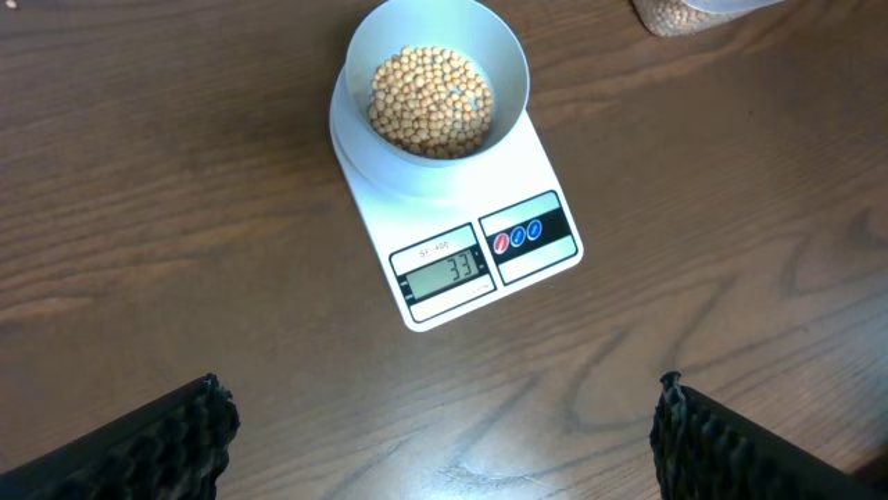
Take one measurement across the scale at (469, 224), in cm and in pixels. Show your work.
True span ≈ 15.1 cm
Edge pixels: (359, 207), (535, 133)
Span in the image = √((535 − 359)² + (207 − 133)²) = 191 px
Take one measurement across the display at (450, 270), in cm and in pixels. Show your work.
True span ≈ 5.1 cm
Edge pixels: (411, 287), (474, 261)
Span in the image = √((474 − 411)² + (287 − 261)²) = 68 px
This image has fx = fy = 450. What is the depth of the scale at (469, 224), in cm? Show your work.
Distance from the camera = focal length × true span ÷ span in the image = 450 × 15.1 ÷ 191 = 35.6 cm
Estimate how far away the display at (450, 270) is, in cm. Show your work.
Distance from the camera = focal length × true span ÷ span in the image = 450 × 5.1 ÷ 68 = 33.8 cm
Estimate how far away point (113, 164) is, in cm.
33.0
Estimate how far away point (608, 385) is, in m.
0.361
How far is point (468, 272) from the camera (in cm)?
34.1
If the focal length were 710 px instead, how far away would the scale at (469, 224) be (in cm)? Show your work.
Distance from the camera = focal length × true span ÷ span in the image = 710 × 15.1 ÷ 191 = 56.1 cm
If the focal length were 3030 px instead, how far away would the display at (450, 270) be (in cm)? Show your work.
Distance from the camera = focal length × true span ÷ span in the image = 3030 × 5.1 ÷ 68 = 227.2 cm
